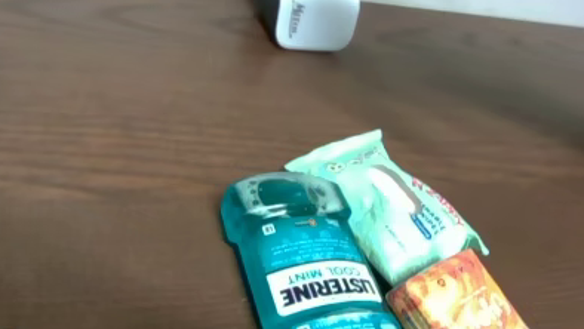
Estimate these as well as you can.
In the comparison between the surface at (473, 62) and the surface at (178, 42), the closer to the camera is the surface at (178, 42).
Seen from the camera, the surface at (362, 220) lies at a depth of 12 inches.
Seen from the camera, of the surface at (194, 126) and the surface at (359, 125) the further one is the surface at (359, 125).
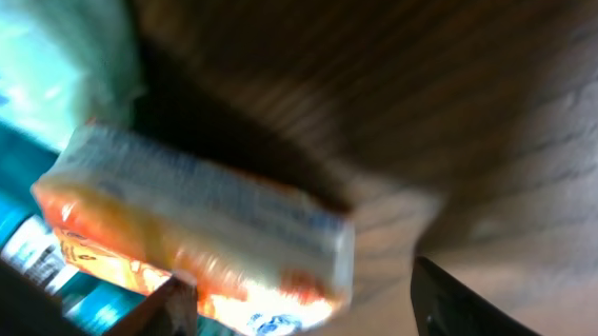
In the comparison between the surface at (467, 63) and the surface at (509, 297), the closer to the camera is the surface at (467, 63).
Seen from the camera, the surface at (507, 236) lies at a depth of 3 inches.
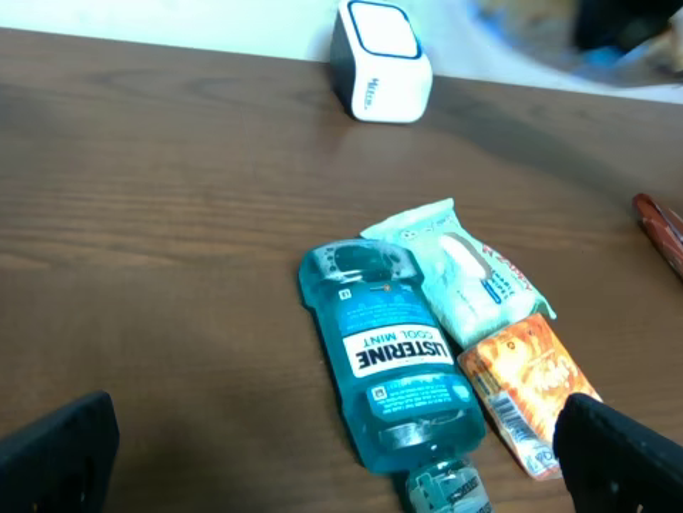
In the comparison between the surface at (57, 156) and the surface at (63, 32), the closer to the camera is the surface at (57, 156).
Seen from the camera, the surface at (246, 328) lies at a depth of 11 inches.
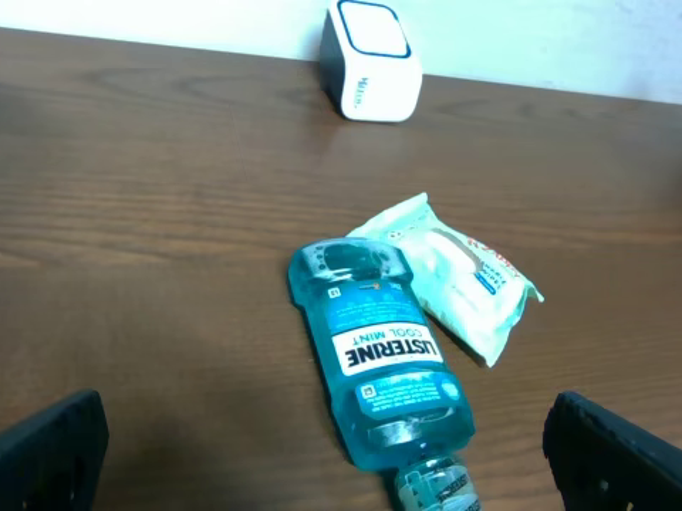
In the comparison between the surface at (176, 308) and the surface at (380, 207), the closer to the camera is the surface at (176, 308).
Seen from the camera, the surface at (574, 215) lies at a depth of 18 inches.
